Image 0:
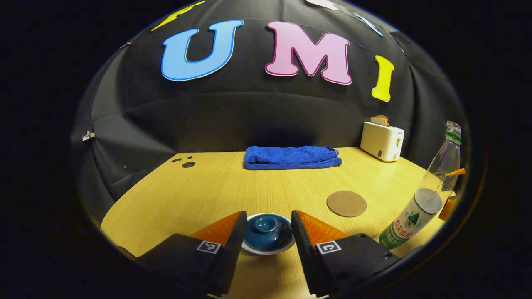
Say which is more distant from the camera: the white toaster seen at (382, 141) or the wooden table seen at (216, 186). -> The white toaster
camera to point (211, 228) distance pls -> 3.7 inches
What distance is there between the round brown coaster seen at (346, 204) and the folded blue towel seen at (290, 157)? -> 11.3 inches
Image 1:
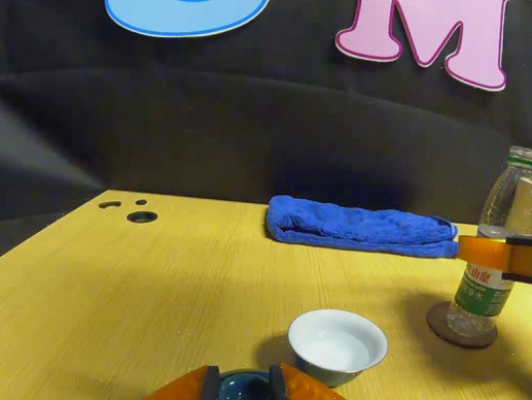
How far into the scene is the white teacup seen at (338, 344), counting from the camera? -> 10.1 inches
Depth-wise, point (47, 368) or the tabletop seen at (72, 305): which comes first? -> Point (47, 368)
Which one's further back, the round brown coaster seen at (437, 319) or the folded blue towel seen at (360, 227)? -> The folded blue towel
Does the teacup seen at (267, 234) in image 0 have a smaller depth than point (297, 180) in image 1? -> Yes
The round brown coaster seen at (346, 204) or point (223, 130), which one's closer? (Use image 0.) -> The round brown coaster seen at (346, 204)
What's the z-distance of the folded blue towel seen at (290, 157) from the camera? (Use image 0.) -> 19.2 inches
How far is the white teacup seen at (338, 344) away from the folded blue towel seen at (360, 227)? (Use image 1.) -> 13.7 inches
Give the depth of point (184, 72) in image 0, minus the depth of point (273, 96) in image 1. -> -9.3 inches
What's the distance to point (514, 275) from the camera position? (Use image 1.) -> 8.3 inches
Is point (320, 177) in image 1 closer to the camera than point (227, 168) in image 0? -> No
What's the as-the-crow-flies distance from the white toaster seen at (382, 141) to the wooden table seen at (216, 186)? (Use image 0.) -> 25.1 inches
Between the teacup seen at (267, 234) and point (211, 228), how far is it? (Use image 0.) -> 2.8 inches
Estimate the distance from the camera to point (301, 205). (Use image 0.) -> 10.2 inches
